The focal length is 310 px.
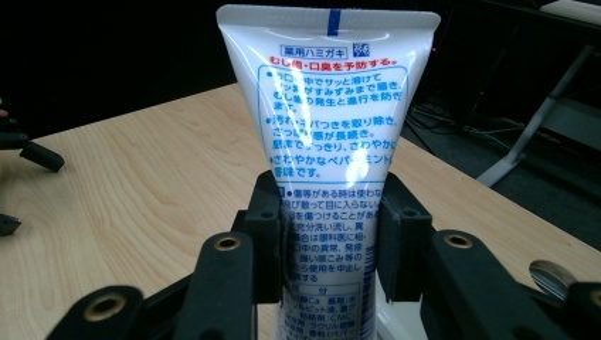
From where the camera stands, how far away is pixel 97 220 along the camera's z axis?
326 mm

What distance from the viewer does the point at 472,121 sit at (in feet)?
6.16

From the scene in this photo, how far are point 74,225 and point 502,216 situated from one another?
19.40 inches

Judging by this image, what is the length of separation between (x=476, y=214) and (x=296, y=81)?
1.255 ft

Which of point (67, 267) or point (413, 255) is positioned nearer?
point (413, 255)

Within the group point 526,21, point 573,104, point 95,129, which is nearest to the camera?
point 95,129

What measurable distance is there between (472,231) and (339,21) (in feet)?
1.18

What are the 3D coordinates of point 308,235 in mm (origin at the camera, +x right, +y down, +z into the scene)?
(2, 17, 82)

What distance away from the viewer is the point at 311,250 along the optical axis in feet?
0.27

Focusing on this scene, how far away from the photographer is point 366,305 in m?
0.09

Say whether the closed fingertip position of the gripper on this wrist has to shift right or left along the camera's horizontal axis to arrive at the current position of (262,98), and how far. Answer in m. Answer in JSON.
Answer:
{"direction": "left", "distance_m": 0.019}

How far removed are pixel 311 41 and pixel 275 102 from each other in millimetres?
18

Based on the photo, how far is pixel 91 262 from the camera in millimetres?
290

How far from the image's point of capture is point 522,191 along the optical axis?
145.4 centimetres

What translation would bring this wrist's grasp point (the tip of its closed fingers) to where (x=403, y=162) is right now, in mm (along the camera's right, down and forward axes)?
(142, -18, 337)

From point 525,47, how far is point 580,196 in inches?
31.77

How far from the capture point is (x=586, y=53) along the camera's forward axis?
119.2 cm

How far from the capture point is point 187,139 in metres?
0.45

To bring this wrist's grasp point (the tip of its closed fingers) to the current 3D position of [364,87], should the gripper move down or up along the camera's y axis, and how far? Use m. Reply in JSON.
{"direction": "up", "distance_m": 0.028}

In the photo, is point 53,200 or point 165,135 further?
point 165,135

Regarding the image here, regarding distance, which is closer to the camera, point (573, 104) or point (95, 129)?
point (95, 129)

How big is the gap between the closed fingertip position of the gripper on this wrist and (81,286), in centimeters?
27.6

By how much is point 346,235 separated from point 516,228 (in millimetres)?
384

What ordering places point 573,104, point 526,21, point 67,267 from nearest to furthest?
1. point 67,267
2. point 526,21
3. point 573,104

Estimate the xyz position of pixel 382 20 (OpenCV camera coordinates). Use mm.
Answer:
(21, -38, 78)

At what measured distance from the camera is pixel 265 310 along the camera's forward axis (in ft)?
0.90

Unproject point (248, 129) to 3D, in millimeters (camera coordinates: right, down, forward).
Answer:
(-79, -62, 478)
